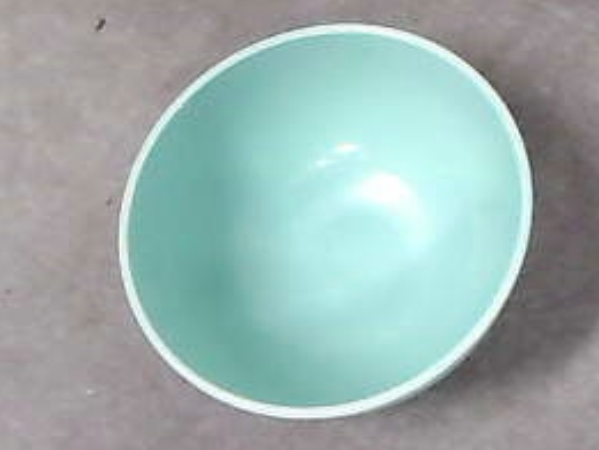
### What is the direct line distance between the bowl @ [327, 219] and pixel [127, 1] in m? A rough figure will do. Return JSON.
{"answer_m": 0.13}

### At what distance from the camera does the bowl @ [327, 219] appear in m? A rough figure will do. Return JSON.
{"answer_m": 0.35}

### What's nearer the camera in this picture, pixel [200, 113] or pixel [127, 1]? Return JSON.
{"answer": "pixel [200, 113]"}

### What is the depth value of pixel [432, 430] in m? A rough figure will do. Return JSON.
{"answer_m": 0.32}

